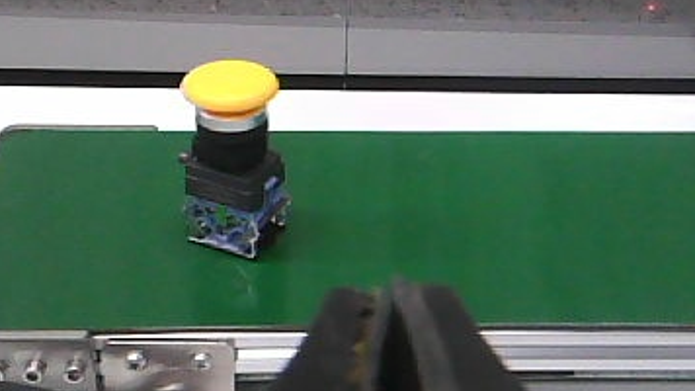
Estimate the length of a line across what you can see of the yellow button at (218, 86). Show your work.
Actual size ~ 3.7 cm
Opposite edges: (182, 86), (278, 86)
Apparent size = 278 - 182 = 96 px
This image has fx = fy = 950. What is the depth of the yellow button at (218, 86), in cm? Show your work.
Depth = focal length * actual size / apparent size = 950 * 3.7 / 96 = 36.6 cm
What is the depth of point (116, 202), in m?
0.430
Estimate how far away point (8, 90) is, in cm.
65.8
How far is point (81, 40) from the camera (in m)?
0.659
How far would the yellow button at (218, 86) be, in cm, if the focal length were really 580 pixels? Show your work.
Depth = focal length * actual size / apparent size = 580 * 3.7 / 96 = 22.4 cm
